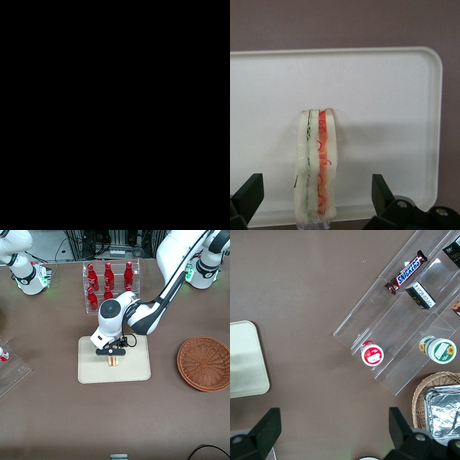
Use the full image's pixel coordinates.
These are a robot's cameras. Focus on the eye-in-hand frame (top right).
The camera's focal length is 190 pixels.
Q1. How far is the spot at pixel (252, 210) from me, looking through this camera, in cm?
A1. ~12.4 centimetres

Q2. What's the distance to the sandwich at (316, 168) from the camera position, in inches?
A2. ~8.7 inches

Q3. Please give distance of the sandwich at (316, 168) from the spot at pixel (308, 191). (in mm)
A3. ~31 millimetres

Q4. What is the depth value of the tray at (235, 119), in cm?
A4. ~26.3 centimetres

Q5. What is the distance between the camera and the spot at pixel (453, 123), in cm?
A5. ~30.6 centimetres

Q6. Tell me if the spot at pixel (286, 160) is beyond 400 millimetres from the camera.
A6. Nope

